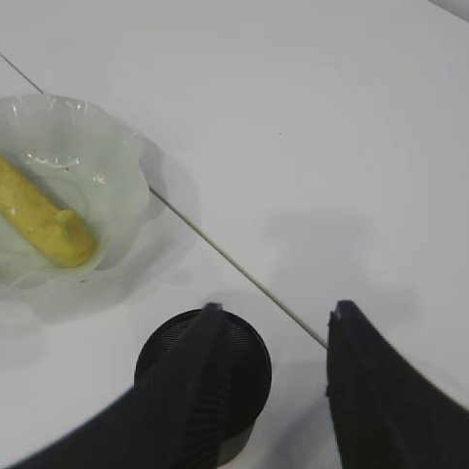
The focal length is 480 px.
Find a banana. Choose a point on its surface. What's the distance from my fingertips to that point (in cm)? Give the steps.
Where the fingertips would meet: at (276, 316), depth ≈ 12.1 cm
Banana: at (57, 232), depth ≈ 36.5 cm
Ahead = object depth − fingertip depth = 36.5 − 12.1 = 24.4 cm
Right of the fingertips ≈ -16.8 cm
Down from the fingertips ≈ -1.3 cm
Straight-line distance = √(ahead² + right² + down²) = √(24.4² + (-16.8)² + (-1.3)²) = 29.7 cm
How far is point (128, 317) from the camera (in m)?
0.402
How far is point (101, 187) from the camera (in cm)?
46.7
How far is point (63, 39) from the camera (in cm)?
61.1
